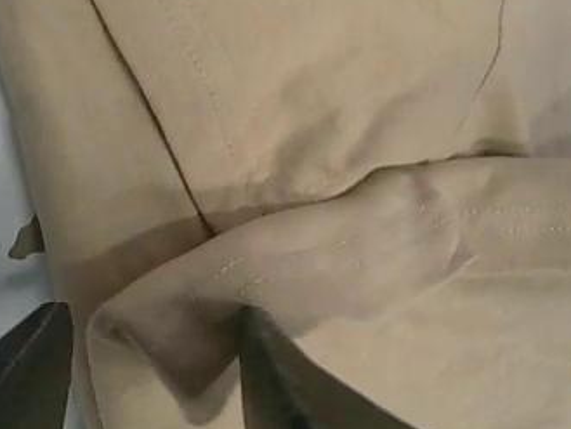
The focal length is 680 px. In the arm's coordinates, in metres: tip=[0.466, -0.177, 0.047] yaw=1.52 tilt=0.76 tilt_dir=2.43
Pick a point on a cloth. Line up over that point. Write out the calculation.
Cloth: at (292, 16)
Where the gripper would land: (124, 295)
Offset right in the image ≈ 0.054 m
Offset up in the image ≈ 0.064 m
Image right, in the arm's axes = (cos(yaw), sin(yaw)) = (cos(1.52), sin(1.52)) = (0.051, 0.999)
Image up, in the arm's axes = (-sin(yaw), cos(yaw)) = (-0.999, 0.051)
Move = offset right × image right + offset up × image up = 0.054 × (0.051, 0.999) + 0.064 × (-0.999, 0.051) = (-0.061, 0.057) m
Target = tip + move = (0.466, -0.177) + (-0.061, 0.057) = (0.405, -0.120) m
Length of the move = √((-0.061)² + 0.057²) = 0.083 m
Lined up to begin with (within 0.02 m)? 0.083 ≥ 0.02, so no
